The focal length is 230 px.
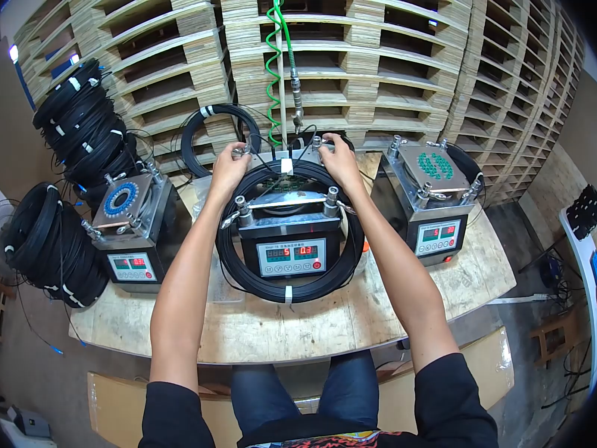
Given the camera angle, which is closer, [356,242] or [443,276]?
[356,242]

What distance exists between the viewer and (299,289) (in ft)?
1.667

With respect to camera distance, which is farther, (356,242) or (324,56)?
(324,56)

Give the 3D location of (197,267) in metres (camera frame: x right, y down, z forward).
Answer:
(-0.149, 0.066, 0.313)

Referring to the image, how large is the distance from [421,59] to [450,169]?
582mm

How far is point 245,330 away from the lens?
21.41 inches

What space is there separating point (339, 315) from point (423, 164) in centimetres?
44.4

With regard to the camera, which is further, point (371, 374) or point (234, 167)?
point (371, 374)

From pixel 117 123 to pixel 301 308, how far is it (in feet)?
2.981

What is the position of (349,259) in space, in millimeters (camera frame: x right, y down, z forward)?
(111, 77, 484)

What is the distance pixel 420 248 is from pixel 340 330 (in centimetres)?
29.7

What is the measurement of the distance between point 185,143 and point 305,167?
62.0 cm

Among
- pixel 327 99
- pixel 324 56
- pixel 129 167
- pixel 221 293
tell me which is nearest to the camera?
pixel 221 293

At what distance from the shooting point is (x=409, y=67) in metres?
0.922

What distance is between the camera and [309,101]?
2.711ft

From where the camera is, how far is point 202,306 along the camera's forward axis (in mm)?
303

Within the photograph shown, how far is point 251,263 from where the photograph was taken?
512mm

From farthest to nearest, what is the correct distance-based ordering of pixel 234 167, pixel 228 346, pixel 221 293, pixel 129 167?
pixel 129 167
pixel 221 293
pixel 228 346
pixel 234 167

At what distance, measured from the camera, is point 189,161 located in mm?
809

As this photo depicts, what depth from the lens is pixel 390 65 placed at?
88.3 centimetres

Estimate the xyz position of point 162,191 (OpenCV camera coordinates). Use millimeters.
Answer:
(-365, -87, 534)

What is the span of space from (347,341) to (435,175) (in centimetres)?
47.4

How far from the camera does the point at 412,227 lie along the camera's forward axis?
1.684ft
